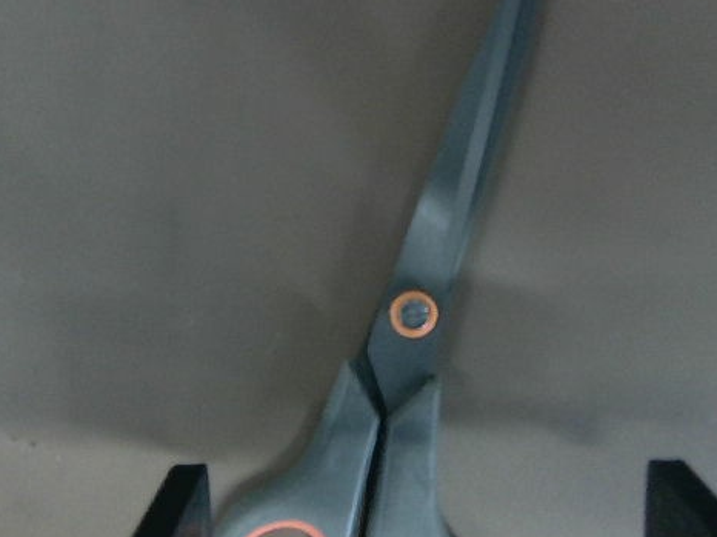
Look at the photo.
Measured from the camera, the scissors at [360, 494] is 17 cm away.
